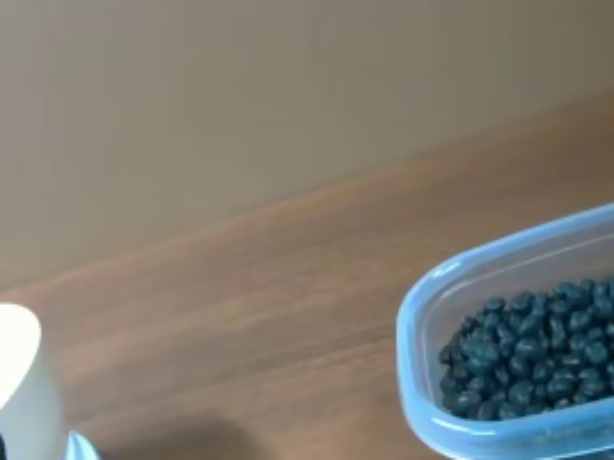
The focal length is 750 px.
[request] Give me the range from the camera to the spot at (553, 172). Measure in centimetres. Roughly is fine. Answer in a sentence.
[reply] The spot at (553, 172) appears at a camera distance of 51 cm.
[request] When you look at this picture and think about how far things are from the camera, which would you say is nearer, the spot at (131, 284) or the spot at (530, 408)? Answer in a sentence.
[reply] In this photo, of the spot at (131, 284) and the spot at (530, 408), the one closer to the camera is the spot at (530, 408).
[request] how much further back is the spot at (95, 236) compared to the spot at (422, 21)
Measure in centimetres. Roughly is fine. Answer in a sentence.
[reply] The spot at (95, 236) is farther from the camera than the spot at (422, 21) by 11 cm.
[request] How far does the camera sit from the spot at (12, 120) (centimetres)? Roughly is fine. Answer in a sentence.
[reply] The photo places the spot at (12, 120) at a depth of 63 cm.
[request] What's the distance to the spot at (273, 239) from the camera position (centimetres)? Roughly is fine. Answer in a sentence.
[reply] Looking through the camera, the spot at (273, 239) is about 59 cm away.
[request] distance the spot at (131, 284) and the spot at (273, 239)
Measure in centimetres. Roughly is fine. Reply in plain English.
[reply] Straight-line distance, the spot at (131, 284) to the spot at (273, 239): 13 cm.
